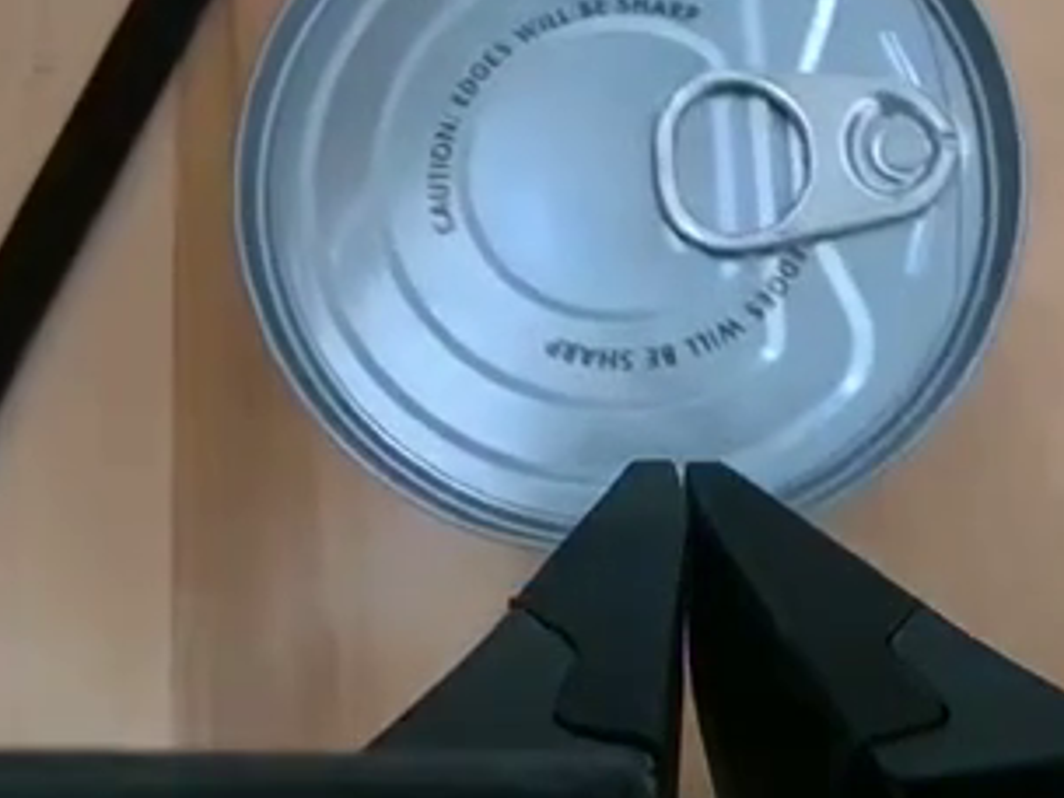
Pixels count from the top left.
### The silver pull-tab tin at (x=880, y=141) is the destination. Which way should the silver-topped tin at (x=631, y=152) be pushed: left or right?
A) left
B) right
B)

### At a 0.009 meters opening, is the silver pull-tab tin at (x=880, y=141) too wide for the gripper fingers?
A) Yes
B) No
A)

